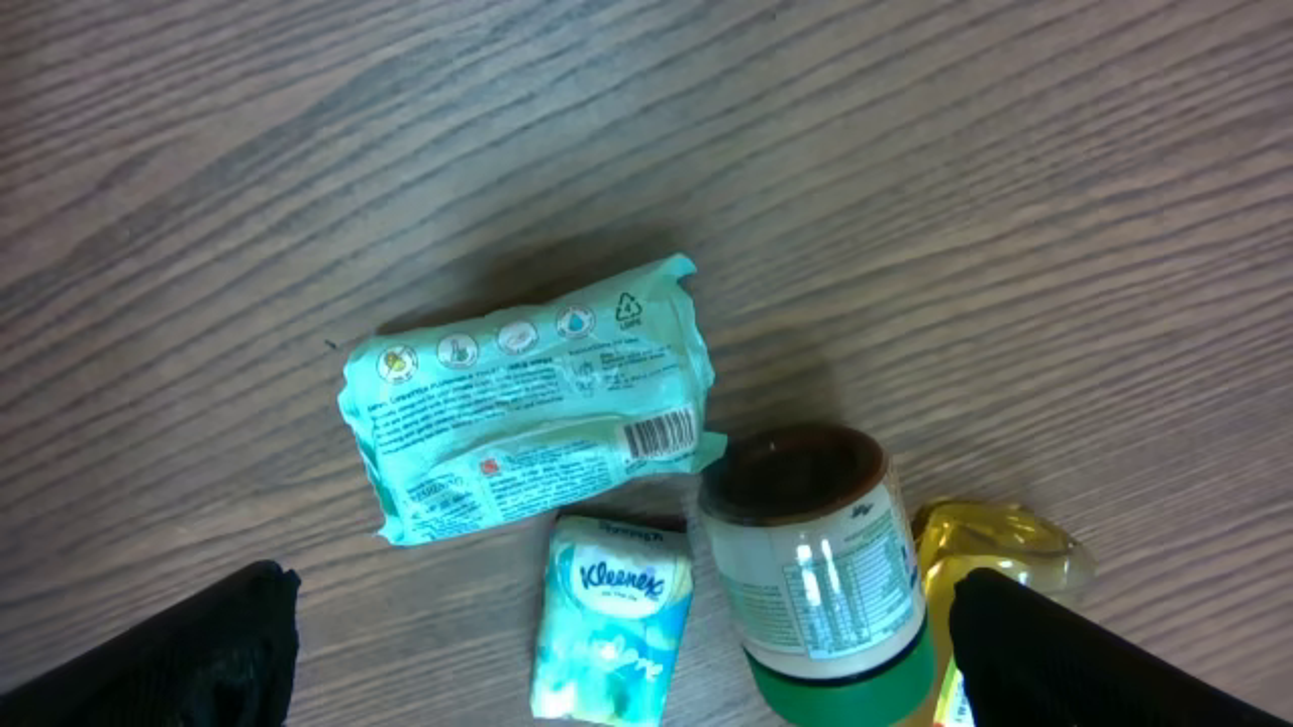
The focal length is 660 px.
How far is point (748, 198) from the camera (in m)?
0.230
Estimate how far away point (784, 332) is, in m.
0.243
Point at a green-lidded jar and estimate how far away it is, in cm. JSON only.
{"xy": [801, 501], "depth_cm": 20.1}
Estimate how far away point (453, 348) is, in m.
0.206
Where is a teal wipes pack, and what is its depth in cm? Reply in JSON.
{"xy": [617, 584], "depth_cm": 23.1}
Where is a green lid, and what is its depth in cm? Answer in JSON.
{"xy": [904, 687], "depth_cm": 21.0}
